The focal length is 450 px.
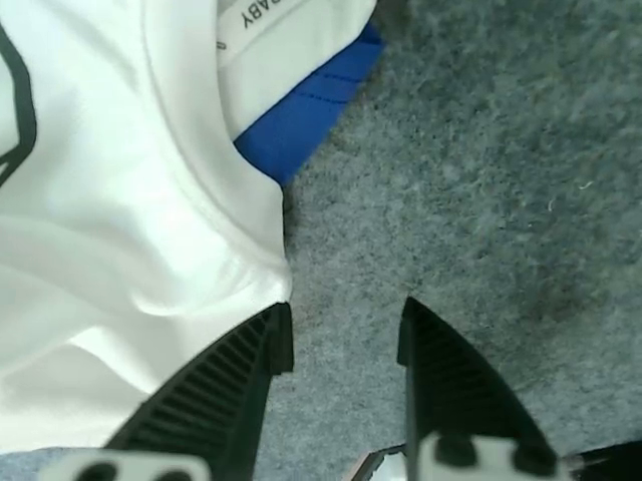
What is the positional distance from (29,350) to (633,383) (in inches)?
10.86

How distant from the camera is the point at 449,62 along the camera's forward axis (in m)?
0.14

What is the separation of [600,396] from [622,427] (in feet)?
0.13

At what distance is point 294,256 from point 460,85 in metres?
0.08

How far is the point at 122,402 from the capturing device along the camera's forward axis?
0.497 feet

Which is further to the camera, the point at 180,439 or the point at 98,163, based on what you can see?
the point at 98,163

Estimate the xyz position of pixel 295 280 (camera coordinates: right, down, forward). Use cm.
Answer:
(-1.0, 1.5, 18.0)

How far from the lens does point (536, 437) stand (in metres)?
0.08

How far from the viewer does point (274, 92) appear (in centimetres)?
12.7

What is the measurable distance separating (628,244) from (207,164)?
17.3cm

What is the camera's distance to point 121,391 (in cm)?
14.9

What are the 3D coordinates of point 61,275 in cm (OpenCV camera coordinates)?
(-6.4, 0.8, 11.2)

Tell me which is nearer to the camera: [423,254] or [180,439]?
[180,439]

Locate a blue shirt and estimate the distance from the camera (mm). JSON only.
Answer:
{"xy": [311, 110], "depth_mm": 131}

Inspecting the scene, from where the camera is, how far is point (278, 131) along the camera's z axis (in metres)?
0.13

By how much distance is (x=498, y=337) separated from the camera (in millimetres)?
210

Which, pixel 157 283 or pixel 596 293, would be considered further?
pixel 596 293

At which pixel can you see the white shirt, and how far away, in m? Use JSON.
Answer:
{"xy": [109, 199], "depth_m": 0.124}

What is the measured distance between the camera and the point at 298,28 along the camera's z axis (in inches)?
4.72
